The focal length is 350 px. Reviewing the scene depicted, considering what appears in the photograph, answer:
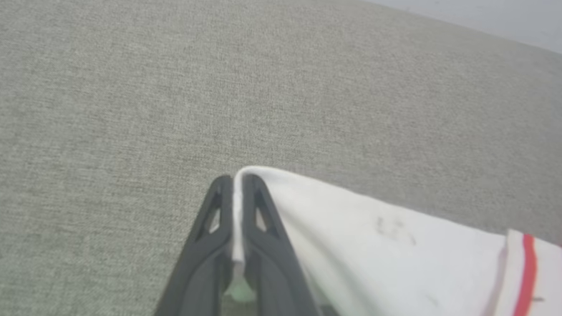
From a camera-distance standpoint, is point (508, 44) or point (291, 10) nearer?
point (291, 10)

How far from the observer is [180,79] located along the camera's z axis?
7.67 inches

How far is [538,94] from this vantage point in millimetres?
300

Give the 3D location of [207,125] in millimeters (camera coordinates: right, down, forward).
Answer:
(-38, -17, 177)

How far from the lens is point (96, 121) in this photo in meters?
0.159

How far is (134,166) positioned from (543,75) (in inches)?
14.22

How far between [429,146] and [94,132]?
0.182 m

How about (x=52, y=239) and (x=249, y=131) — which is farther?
(x=249, y=131)

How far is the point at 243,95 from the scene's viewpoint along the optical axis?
0.200 meters

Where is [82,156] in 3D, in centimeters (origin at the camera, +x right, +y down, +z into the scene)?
(-8.6, -0.1, 14.5)

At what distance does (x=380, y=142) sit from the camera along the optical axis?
8.03 inches

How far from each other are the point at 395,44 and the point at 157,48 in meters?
0.189

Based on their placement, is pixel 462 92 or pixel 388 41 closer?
pixel 462 92

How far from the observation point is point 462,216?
0.184 meters

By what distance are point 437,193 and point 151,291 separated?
0.485ft

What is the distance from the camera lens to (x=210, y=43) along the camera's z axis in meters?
0.226

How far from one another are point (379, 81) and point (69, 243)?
20.9 cm

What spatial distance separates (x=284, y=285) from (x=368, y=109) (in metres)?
0.170

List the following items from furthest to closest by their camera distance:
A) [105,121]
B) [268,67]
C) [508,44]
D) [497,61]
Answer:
[508,44] > [497,61] > [268,67] > [105,121]

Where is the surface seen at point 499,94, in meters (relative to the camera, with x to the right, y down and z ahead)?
(0.168, -0.050, 0.283)

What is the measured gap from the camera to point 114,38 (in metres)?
0.205

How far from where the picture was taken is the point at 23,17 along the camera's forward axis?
198 millimetres

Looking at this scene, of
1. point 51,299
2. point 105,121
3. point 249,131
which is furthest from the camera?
point 249,131
